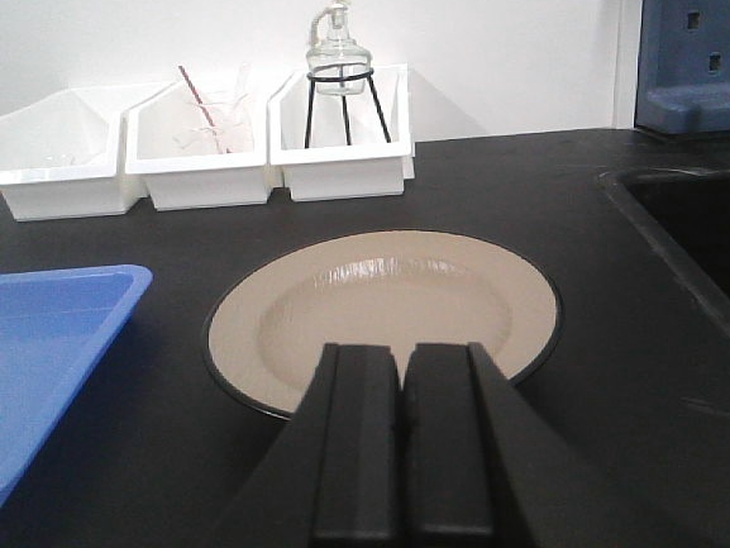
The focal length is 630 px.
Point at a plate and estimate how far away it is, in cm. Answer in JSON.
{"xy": [395, 289], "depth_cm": 46.7}
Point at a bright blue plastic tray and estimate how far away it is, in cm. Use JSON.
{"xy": [63, 317], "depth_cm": 51.4}
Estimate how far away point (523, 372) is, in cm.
33.9
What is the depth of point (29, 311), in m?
0.518
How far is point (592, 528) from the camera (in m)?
0.066
